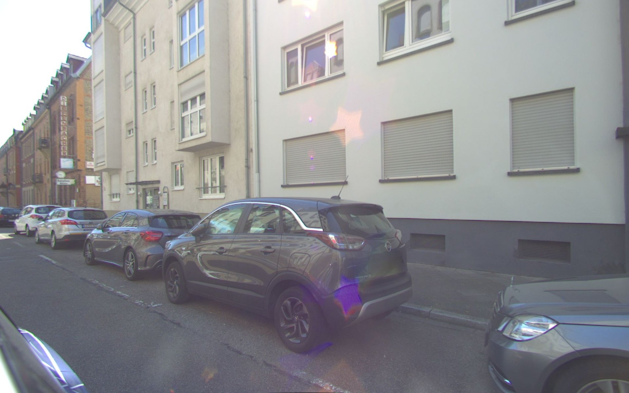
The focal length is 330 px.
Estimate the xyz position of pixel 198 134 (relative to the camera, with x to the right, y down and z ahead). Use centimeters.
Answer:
(-409, -215, 1197)

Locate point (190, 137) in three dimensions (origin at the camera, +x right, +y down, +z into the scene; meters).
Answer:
(-4.55, -2.14, 12.49)

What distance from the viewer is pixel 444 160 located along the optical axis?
7.02 m

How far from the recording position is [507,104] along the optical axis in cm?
623

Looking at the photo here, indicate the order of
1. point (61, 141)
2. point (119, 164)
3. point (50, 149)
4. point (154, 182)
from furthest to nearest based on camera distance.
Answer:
1. point (50, 149)
2. point (61, 141)
3. point (119, 164)
4. point (154, 182)

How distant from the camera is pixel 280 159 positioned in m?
10.1

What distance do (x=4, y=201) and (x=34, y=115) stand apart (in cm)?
3204

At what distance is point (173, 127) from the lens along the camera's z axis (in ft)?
49.8

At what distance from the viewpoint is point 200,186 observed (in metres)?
13.4

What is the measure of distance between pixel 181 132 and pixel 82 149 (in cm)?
2034

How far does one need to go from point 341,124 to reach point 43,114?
4619 centimetres

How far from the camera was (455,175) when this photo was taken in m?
6.89

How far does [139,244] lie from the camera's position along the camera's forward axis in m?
6.30

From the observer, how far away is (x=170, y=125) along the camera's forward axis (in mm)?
15242

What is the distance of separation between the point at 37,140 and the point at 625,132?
2172 inches

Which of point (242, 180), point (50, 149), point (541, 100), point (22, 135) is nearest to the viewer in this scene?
point (541, 100)

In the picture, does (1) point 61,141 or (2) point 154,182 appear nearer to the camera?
(2) point 154,182

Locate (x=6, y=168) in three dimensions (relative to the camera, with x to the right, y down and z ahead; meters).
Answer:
(-58.22, -4.93, 62.73)

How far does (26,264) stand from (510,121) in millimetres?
11924

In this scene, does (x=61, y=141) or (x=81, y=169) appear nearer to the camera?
(x=81, y=169)

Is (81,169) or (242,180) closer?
(242,180)

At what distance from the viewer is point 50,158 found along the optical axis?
35.3 meters

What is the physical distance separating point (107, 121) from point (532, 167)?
21268mm
